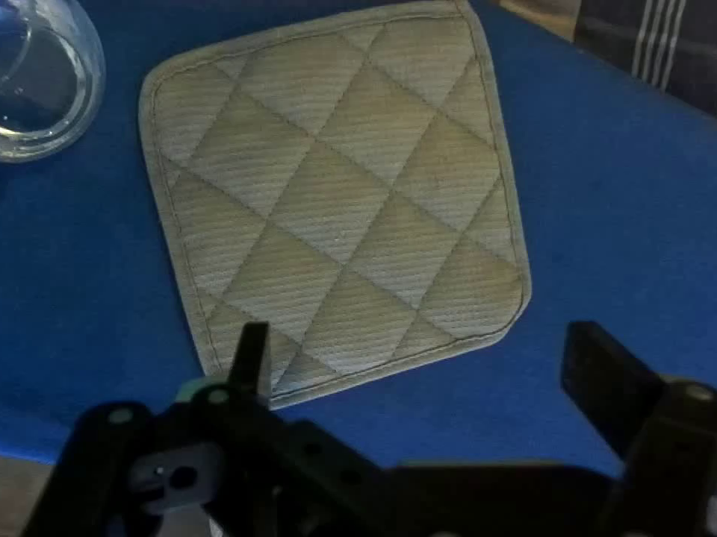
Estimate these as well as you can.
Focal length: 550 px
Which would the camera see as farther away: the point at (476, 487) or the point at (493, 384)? point at (493, 384)
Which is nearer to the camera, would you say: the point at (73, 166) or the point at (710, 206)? point at (73, 166)
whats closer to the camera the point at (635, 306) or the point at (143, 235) point at (143, 235)
